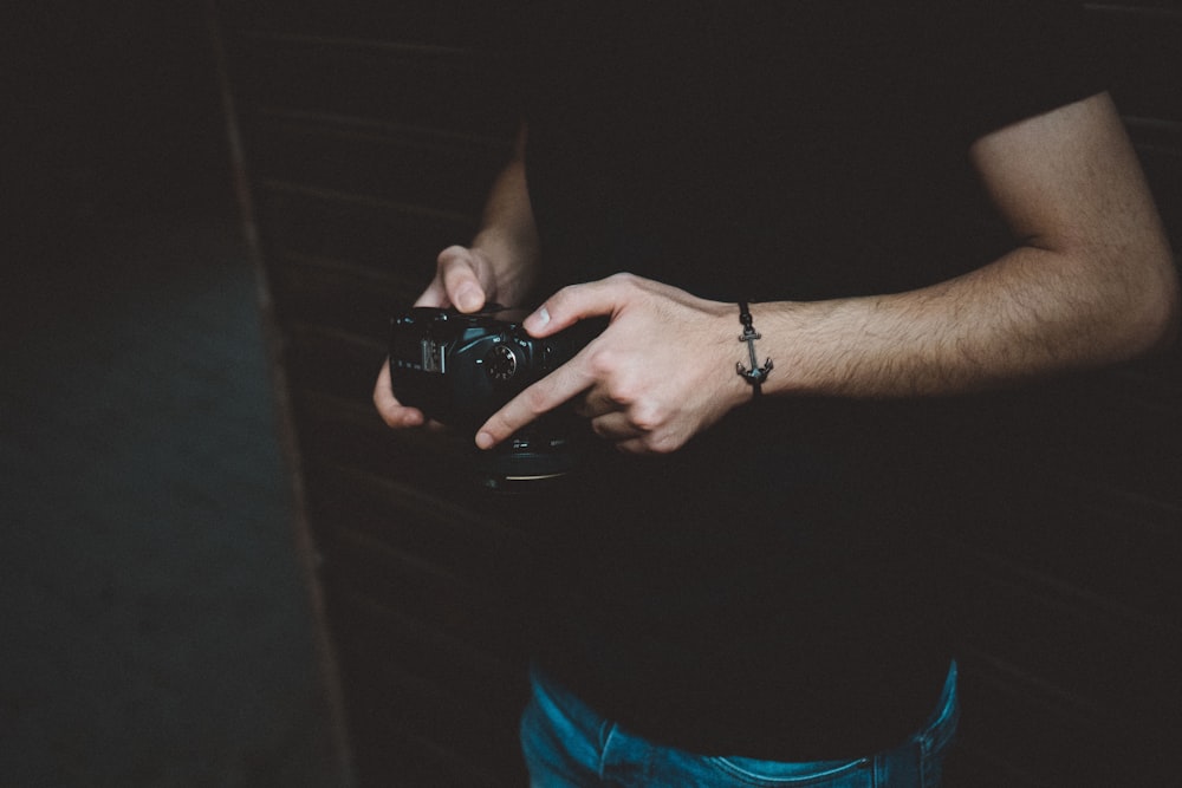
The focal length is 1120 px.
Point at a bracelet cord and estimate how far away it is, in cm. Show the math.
Position in the image: (754, 368)
Edge pixels: (744, 301), (758, 396)
Apparent span = sqrt((758 - 744)**2 + (396 - 301)**2) = 96 px
True span ~ 5.9 cm
Depth = focal length * true span / apparent span = 1120 * 5.9 / 96 = 68.8 cm
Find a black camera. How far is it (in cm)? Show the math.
Position in the image: (487, 382)
Edge pixels: (395, 318), (579, 453)
Apparent span = sqrt((579 - 395)**2 + (453 - 318)**2) = 228 px
True span ~ 14.7 cm
Depth = focal length * true span / apparent span = 1120 * 14.7 / 228 = 72.2 cm
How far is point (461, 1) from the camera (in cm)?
104.3
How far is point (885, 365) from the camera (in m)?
0.693
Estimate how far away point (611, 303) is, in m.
0.691
